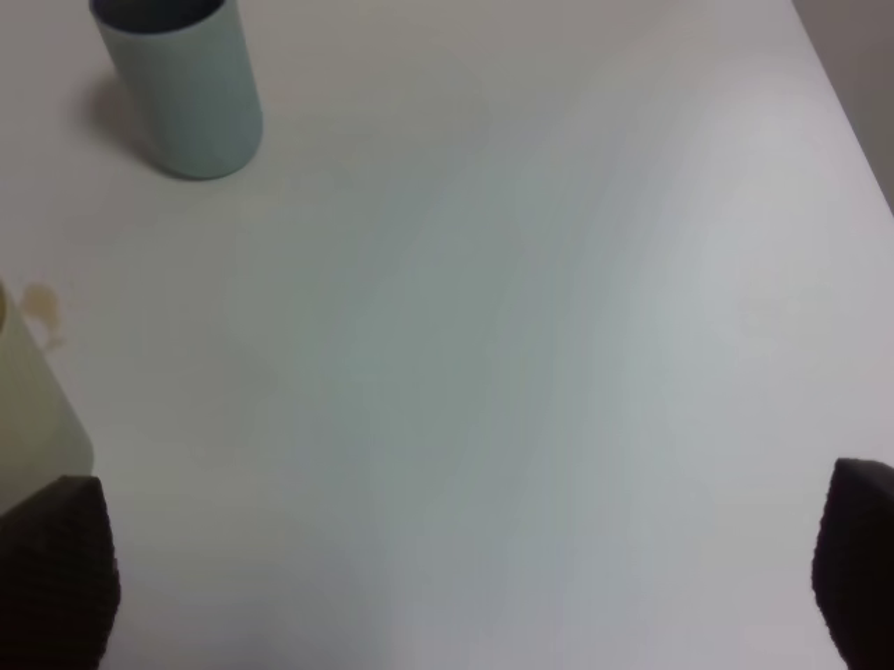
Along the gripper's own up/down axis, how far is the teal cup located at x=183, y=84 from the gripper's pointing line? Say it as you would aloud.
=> up thirty-two millimetres
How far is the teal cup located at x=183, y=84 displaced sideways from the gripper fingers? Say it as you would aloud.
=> left one hundred twenty-eight millimetres
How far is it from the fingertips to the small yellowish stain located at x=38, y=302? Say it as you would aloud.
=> three hundred sixty-six millimetres
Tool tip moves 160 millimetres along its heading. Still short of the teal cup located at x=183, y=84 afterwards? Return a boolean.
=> true
